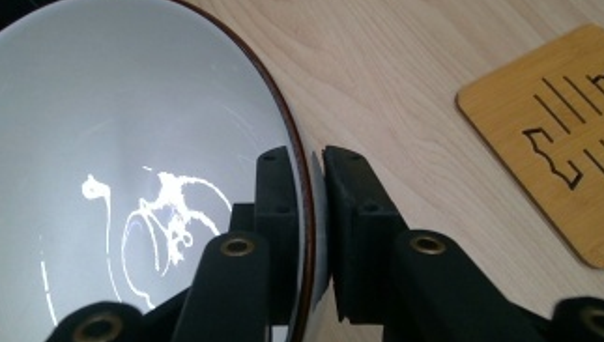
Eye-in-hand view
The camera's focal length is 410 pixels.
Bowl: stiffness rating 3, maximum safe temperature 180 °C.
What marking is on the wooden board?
Dark lines

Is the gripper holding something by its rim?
Yes, its jaws are on either side of the bowl's rim.

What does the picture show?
A black gripper has its jaws around the brown rim of a pale, glossy bowl on a light wood-grain surface, with a wooden board with dark lines at the right.

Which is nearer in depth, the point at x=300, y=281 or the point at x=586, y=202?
The point at x=300, y=281

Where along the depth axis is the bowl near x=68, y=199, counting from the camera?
~0.171 m

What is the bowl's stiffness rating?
3

